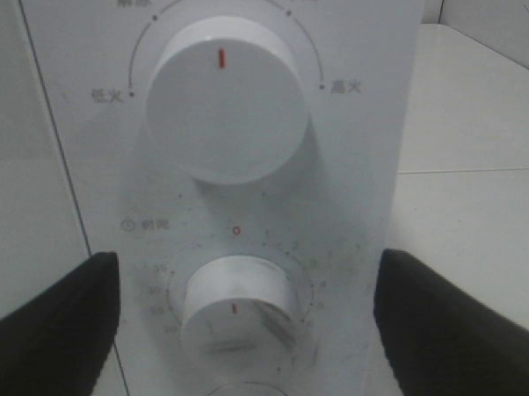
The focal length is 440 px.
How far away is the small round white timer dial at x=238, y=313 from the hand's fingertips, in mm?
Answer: Approximately 14mm.
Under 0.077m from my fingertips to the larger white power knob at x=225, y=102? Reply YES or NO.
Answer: YES.
